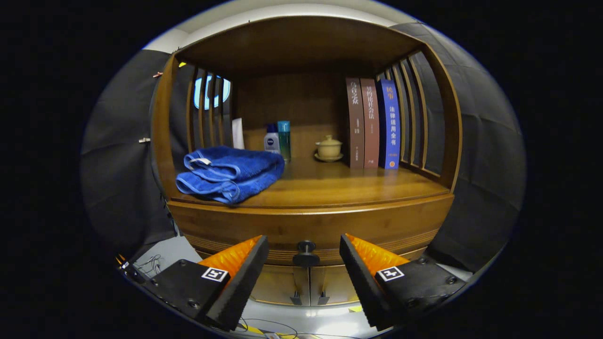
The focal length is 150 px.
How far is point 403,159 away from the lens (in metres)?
0.368

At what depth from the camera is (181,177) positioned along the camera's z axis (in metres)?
0.221

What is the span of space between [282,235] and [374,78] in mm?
638

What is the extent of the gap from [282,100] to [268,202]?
431mm

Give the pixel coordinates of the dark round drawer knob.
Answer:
(305, 253)

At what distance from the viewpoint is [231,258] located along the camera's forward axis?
0.297ft

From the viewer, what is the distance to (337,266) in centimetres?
21.2

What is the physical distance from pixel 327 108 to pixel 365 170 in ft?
0.944

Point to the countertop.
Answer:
[338, 186]

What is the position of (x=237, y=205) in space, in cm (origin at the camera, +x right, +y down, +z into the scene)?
(-9.7, 5.0, 20.4)

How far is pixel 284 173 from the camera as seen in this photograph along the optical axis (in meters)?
0.349

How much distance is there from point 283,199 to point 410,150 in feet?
1.092

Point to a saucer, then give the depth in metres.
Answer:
(329, 159), 0.435 metres

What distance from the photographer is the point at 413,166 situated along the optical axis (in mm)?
309

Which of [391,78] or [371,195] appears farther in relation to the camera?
[391,78]

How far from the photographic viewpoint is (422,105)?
23.1 cm

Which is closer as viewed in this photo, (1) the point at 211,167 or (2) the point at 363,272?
(2) the point at 363,272

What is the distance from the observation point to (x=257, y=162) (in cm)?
26.7

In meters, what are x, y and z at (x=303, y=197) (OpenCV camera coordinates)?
(-0.002, 0.036, 0.224)

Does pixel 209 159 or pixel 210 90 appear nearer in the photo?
pixel 209 159
